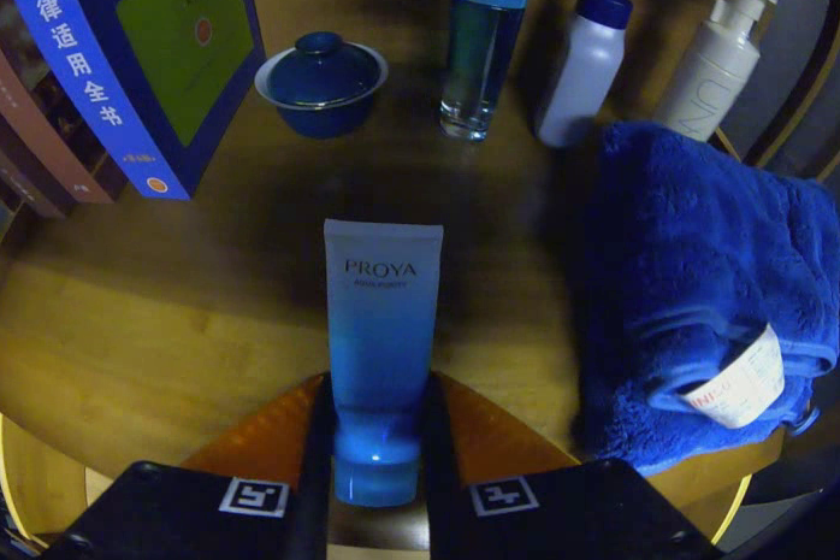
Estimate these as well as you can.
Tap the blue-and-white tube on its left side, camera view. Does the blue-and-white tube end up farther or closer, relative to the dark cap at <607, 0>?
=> closer
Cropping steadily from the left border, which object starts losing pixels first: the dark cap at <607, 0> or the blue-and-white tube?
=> the blue-and-white tube
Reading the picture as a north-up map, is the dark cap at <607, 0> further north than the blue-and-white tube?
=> yes
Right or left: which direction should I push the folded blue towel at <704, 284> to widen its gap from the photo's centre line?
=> right
